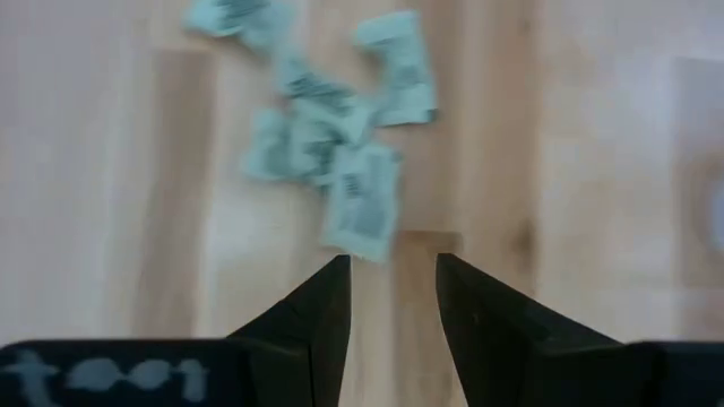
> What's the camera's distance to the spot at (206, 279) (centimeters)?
Its depth is about 17.0 cm.
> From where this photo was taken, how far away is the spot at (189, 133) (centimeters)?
Maybe 17.6 cm.
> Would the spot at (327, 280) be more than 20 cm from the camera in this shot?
no
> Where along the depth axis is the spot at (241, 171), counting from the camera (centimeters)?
About 17.7 cm.
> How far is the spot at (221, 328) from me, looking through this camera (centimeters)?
About 16.9 cm from the camera.
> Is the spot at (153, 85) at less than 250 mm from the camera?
yes
